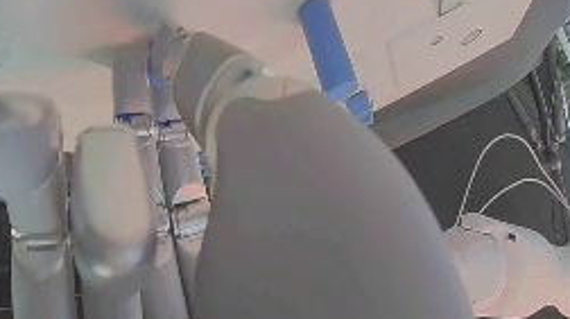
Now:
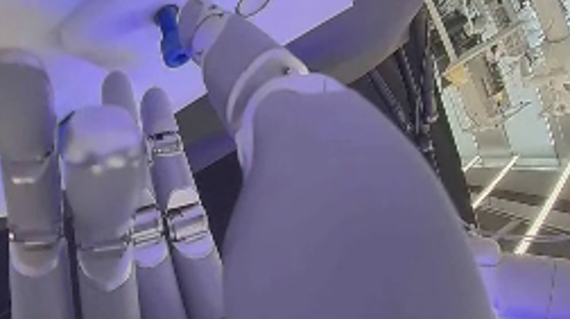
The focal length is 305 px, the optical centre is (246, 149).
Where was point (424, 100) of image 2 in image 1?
[554, 120]
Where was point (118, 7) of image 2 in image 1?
[421, 33]
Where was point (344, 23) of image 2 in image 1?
[502, 51]
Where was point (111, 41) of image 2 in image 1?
[406, 50]
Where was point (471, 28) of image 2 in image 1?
out of view
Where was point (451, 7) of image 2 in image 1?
out of view
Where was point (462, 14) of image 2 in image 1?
out of view
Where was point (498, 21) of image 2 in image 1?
out of view
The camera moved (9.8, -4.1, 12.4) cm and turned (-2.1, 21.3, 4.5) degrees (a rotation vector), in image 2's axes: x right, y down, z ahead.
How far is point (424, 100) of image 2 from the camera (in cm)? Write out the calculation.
Same point in image 1: (554, 120)
Lens distortion: too large to triangulate
Depth by eye ≈ 61.8 cm
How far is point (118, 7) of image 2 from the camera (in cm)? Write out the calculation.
Same point in image 1: (421, 33)
Lens distortion: too large to triangulate
Depth by eye ≈ 11.4 cm
